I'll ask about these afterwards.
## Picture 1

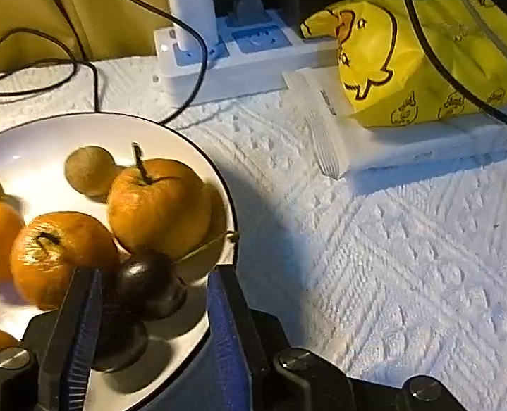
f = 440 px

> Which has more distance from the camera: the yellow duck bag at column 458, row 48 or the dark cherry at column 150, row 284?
yellow duck bag
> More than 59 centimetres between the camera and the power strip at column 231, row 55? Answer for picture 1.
no
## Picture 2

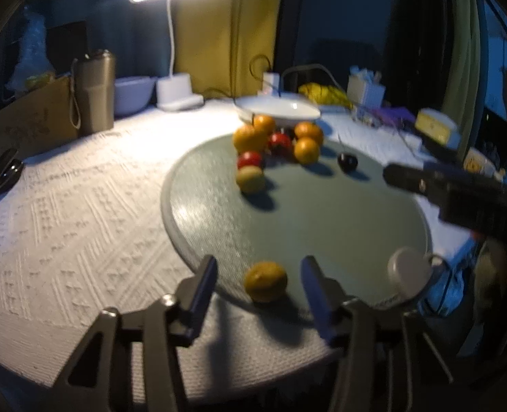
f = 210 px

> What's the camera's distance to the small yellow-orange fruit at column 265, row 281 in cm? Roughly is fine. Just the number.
11
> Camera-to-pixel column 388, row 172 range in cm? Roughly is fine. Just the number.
13
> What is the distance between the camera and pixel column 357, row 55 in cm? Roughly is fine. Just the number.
61
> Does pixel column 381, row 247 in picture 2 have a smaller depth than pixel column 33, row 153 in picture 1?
yes
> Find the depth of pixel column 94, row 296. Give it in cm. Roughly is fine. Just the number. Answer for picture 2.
10
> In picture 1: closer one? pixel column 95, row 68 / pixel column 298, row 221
pixel column 298, row 221
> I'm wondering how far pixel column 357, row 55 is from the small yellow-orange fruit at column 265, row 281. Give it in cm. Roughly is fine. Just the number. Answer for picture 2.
93
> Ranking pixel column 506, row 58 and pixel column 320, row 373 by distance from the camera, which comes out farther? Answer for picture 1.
pixel column 506, row 58
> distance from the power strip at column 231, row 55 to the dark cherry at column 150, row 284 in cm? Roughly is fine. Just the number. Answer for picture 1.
17
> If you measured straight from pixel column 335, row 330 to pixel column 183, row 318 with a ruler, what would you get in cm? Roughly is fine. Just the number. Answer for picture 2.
6
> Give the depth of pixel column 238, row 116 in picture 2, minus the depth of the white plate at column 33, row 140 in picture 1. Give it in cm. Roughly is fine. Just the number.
18
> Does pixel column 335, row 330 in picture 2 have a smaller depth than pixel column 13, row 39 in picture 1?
yes
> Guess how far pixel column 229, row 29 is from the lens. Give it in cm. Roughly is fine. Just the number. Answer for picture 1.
28
